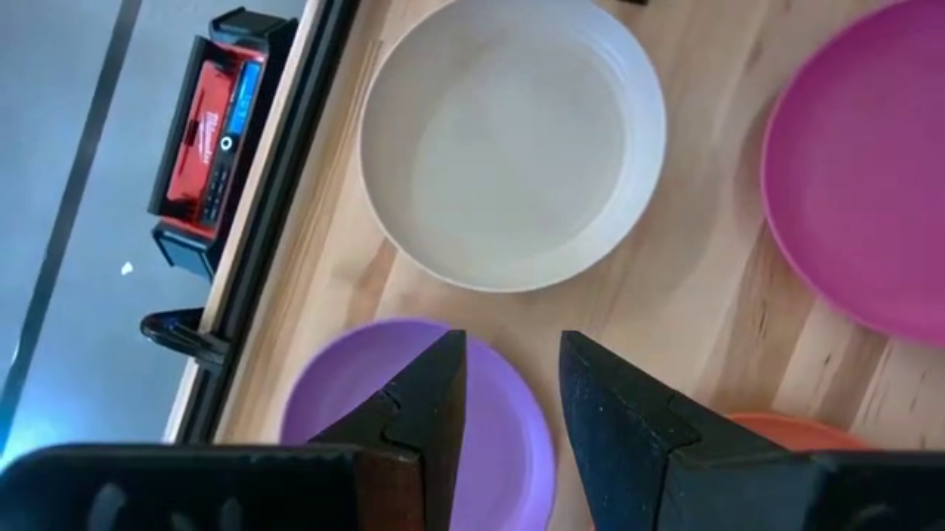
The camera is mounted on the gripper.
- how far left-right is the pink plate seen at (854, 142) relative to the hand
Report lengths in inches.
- right 8.6 in
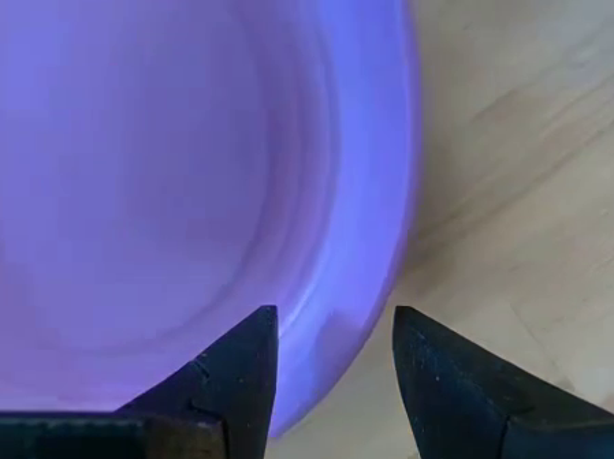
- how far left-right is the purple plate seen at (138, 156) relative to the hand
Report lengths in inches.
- left 2.1 in
